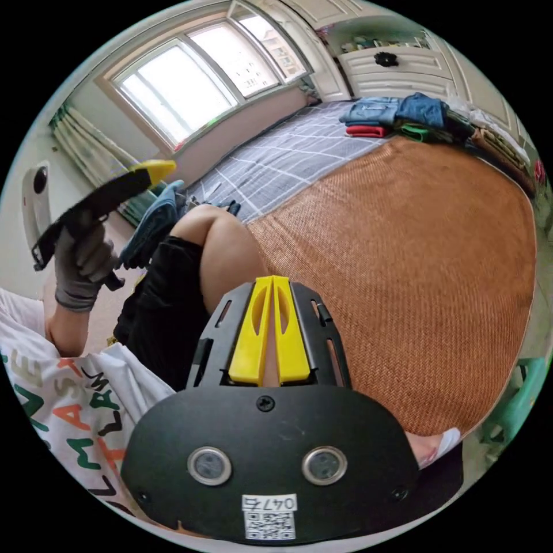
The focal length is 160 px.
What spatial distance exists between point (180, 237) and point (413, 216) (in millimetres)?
483

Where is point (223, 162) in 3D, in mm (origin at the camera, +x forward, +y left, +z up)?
(1323, 562, 1186)

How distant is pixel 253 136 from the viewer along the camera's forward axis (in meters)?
1.306

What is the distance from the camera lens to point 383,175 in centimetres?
35.8

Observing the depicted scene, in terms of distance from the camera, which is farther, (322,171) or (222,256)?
(322,171)

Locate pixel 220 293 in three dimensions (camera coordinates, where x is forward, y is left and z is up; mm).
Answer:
(232, 88, -21)

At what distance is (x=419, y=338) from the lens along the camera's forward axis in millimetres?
165

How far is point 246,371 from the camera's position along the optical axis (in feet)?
0.198

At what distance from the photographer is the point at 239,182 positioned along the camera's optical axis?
0.753m

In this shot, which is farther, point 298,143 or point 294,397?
point 298,143

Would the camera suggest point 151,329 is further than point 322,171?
No

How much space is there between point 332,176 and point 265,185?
0.276 m

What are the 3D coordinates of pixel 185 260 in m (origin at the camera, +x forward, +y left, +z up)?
(0.246, 0.157, 0.032)

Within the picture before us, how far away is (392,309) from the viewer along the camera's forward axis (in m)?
0.205

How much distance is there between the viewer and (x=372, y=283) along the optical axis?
0.792 ft

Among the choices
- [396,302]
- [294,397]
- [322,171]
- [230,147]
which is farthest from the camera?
[230,147]

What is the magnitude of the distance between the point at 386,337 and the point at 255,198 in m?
0.597

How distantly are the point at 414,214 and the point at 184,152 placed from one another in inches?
73.41

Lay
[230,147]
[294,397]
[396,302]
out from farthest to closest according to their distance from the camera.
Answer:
[230,147] > [396,302] > [294,397]

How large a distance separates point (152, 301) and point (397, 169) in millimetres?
696

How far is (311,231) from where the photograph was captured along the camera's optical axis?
1.178 feet

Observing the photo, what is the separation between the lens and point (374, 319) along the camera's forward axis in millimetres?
210

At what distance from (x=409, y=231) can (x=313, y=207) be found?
24.5 cm
